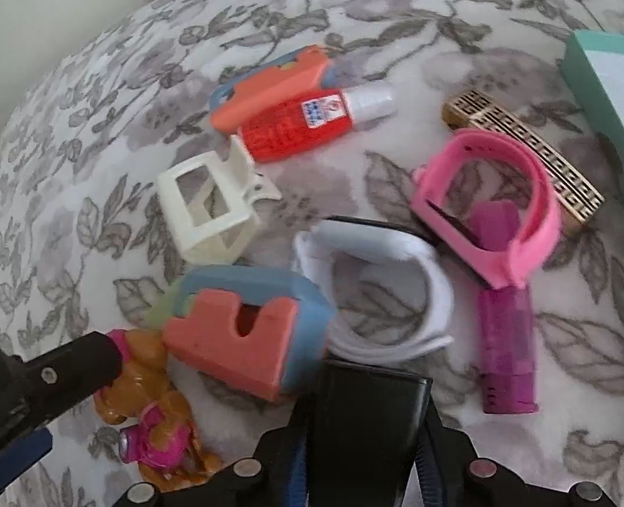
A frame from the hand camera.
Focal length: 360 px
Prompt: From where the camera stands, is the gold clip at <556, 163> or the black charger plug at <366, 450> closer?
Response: Of the gold clip at <556, 163> and the black charger plug at <366, 450>, the one in front from the camera's view is the black charger plug.

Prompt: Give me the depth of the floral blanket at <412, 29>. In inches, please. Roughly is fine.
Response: Looking through the camera, the floral blanket at <412, 29> is about 7 in away.

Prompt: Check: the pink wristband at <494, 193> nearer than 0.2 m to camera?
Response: Yes

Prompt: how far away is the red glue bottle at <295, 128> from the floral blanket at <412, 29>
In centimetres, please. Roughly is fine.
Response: The floral blanket at <412, 29> and the red glue bottle at <295, 128> sit about 11 cm from each other.

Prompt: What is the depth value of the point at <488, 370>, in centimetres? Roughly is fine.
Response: From where the picture was taken, the point at <488, 370> is about 11 cm away.

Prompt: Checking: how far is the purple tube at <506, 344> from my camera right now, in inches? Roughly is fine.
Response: From the lens, the purple tube at <506, 344> is about 4 in away.

